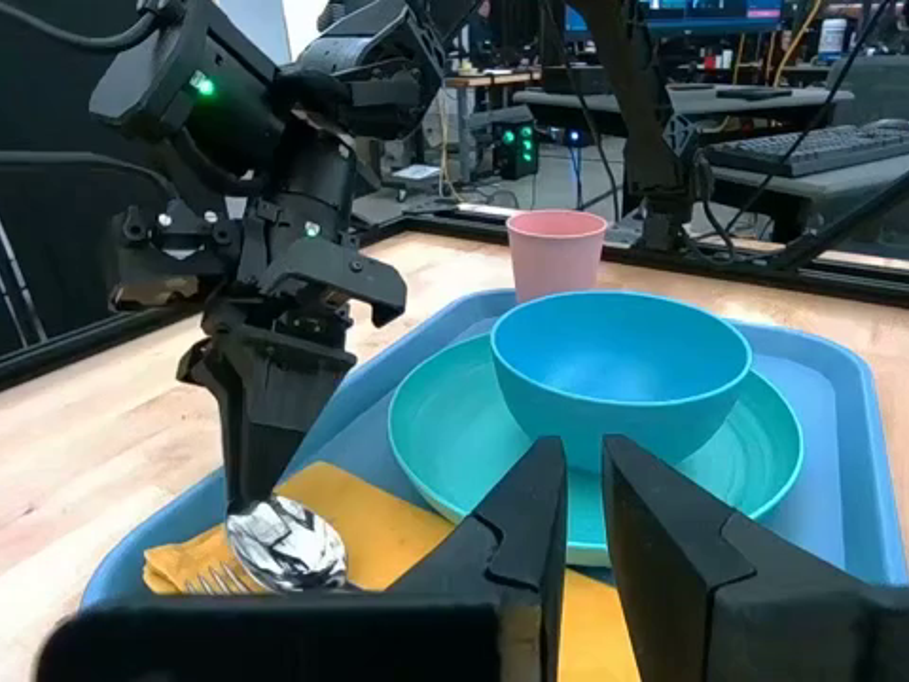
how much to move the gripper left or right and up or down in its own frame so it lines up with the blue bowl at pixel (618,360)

To center the blue bowl at pixel (618,360) on the tool axis, the gripper moves 57 mm right and 99 mm down.

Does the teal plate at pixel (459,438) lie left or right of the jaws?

Looks like left.

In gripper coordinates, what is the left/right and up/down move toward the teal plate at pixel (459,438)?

Move the gripper 52 mm left and 141 mm down.

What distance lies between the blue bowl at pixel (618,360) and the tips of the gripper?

My estimate: 324 mm.

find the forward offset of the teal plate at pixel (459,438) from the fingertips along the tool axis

I'd say 269 mm.

